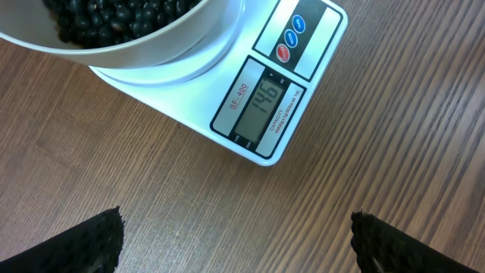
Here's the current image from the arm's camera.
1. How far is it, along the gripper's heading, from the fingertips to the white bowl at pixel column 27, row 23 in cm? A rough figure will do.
9 cm.
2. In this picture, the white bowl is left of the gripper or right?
Left.
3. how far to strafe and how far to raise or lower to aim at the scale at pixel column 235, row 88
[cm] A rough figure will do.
Left by 1 cm / up by 2 cm.
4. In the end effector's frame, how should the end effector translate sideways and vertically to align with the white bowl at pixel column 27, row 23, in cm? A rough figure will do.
Left by 13 cm / up by 7 cm.
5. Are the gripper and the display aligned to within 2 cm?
Yes.
